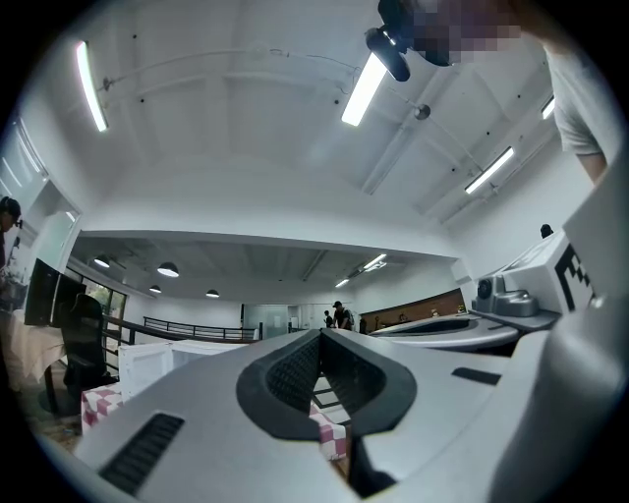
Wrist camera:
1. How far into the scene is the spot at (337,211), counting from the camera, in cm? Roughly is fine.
Approximately 228 cm.
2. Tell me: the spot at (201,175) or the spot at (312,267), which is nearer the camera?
That would be the spot at (201,175).
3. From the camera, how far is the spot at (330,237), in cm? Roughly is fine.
About 202 cm.
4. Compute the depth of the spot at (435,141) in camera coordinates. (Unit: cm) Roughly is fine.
That's 174 cm.
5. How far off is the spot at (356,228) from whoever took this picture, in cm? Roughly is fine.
It's about 224 cm away.
